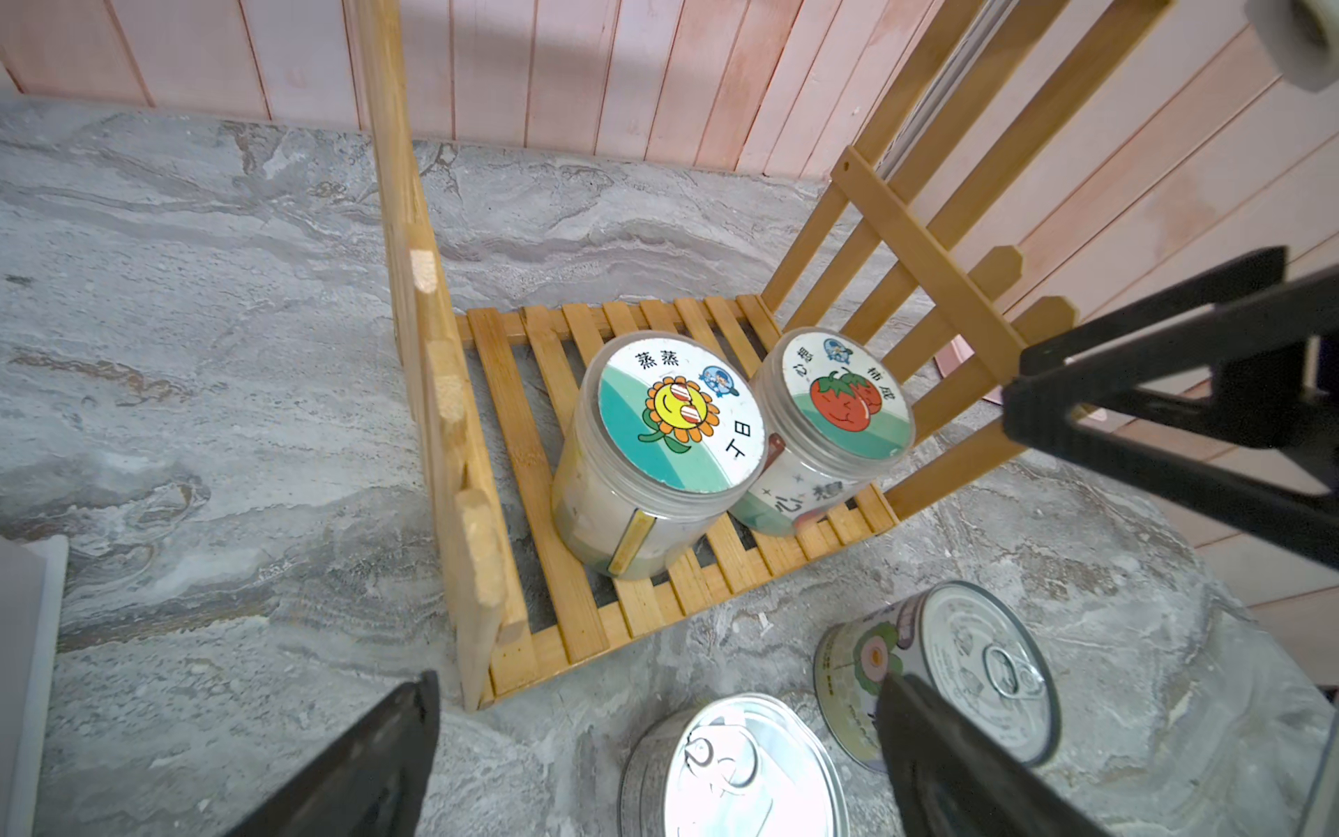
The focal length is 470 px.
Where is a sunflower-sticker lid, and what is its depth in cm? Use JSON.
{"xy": [681, 416], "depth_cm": 19.1}
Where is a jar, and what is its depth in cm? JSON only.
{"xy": [830, 396], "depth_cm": 22.8}
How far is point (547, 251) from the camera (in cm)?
38.0
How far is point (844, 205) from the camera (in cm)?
32.3
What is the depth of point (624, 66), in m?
0.456
